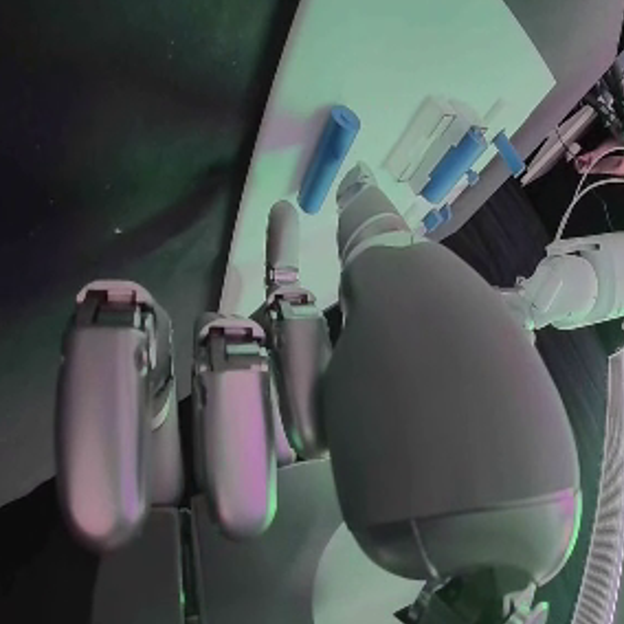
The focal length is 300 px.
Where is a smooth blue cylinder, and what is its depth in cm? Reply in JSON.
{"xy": [343, 126], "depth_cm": 11.7}
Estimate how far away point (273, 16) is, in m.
0.081
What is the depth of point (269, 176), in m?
0.134
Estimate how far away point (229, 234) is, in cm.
15.8
